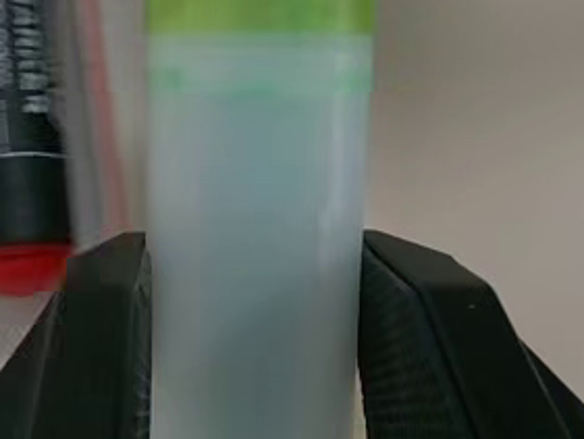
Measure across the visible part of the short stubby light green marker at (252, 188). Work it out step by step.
True span ≈ 2.6 cm
Opposite edges: (151, 188), (363, 189)
Apparent span = √((363 − 151)² + (189 − 188)²) = 212 px
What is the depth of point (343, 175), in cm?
9.3
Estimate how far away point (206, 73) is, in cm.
9.5
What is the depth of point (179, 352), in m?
0.10
